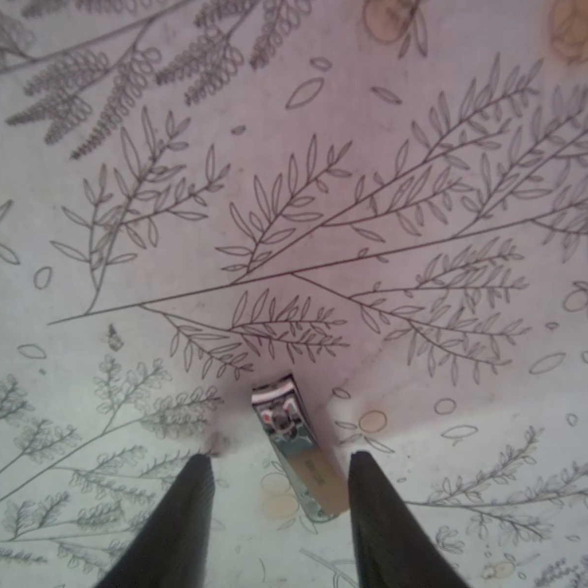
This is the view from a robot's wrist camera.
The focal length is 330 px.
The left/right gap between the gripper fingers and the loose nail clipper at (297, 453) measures 0.5 cm to the right.
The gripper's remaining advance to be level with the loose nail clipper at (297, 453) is 0.5 cm.
